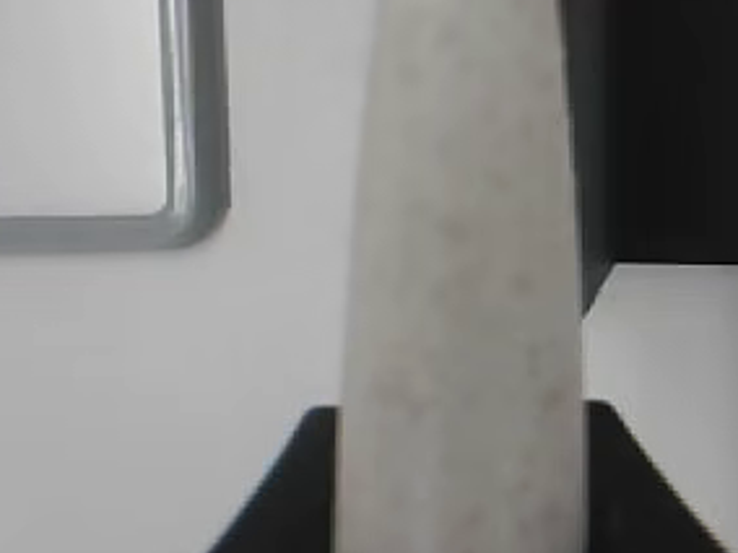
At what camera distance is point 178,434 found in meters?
0.29

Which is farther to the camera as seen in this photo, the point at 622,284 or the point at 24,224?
the point at 24,224

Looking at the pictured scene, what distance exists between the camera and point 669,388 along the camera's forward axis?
0.26 metres

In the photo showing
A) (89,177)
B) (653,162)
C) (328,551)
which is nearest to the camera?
(328,551)

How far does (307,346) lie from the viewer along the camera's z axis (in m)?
0.28

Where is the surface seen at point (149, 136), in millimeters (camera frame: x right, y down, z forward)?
(-47, -30, 276)

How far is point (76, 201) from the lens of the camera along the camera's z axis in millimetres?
282

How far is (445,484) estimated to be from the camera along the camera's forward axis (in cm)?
8.9

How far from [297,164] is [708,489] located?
0.11 m

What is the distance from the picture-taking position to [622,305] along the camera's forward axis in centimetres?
26.0

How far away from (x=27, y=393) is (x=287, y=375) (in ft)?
0.20

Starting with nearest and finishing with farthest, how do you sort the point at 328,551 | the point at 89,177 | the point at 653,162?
1. the point at 328,551
2. the point at 653,162
3. the point at 89,177

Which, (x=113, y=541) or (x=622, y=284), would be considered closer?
(x=622, y=284)

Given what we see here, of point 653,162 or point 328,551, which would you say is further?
point 653,162

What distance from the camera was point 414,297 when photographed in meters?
0.09

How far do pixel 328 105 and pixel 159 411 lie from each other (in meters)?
0.08

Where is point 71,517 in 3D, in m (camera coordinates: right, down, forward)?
(-0.066, 0.054, 0.294)

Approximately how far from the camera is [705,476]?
26.0 centimetres

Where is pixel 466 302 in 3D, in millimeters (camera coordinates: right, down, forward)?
(7, 2, 91)

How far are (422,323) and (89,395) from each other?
211mm

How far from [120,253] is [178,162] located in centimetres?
2.5

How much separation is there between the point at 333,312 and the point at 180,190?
42 mm

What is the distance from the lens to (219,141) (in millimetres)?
276
